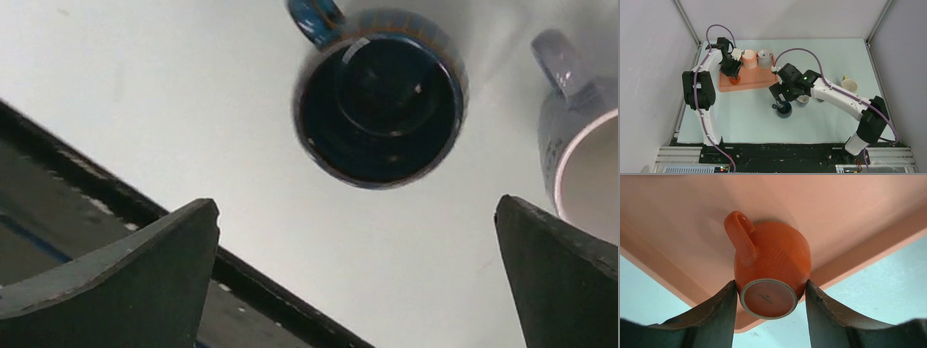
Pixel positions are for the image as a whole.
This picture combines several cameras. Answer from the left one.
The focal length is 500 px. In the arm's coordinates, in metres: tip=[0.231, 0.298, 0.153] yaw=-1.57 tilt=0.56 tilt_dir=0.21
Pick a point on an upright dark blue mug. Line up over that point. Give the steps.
Upright dark blue mug: at (380, 106)
Where the gripper would land: (386, 94)
Gap right in the image ~ -0.003 m
Gap up in the image ~ -0.006 m
Image right, in the arm's axes = (cos(yaw), sin(yaw)) = (cos(-1.57), sin(-1.57)) = (0.001, -1.000)
Image up, in the arm's axes = (-sin(yaw), cos(yaw)) = (1.000, 0.001)
Move = gap right * image right + gap up * image up = -0.003 * (0.001, -1.000) + (-0.006) * (1.000, 0.001) = (-0.006, 0.003) m
Goal = tip + move = (0.231, 0.298) + (-0.006, 0.003) = (0.225, 0.301) m
Length of the move = sqrt((-0.006)**2 + 0.003**2) = 0.007 m
Lined up before moving (within 0.02 m)? 0.007 < 0.02, so yes
